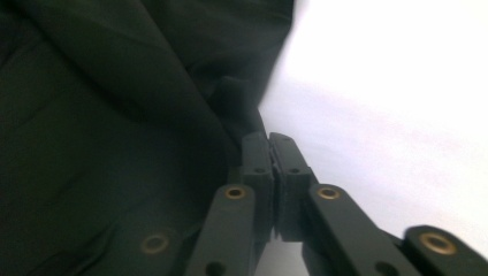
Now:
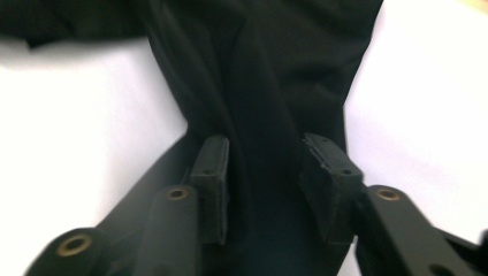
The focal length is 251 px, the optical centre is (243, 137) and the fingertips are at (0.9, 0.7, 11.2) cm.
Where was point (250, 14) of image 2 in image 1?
[161, 18]
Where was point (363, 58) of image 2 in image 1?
[286, 38]
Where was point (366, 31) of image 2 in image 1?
[286, 17]
